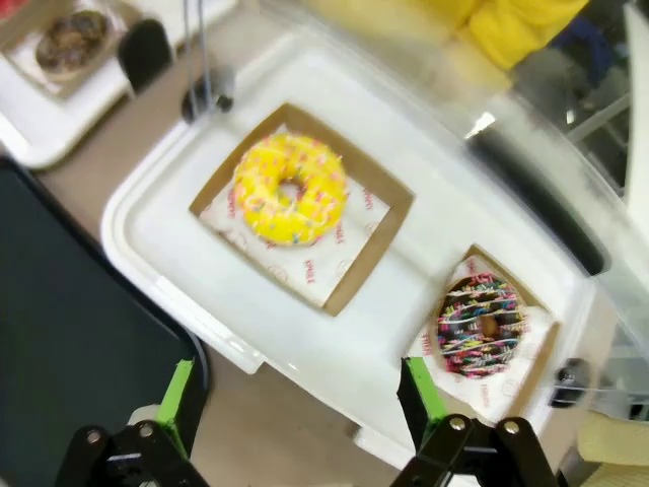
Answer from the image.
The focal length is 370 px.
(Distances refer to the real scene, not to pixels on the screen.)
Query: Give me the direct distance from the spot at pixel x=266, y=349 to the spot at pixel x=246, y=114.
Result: Approximately 8.4 inches.
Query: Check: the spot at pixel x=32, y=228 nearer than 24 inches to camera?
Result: Yes.
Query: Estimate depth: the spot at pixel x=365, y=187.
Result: Approximately 12.5 inches.
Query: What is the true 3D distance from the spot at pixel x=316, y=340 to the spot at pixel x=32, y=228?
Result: Approximately 11.7 inches.
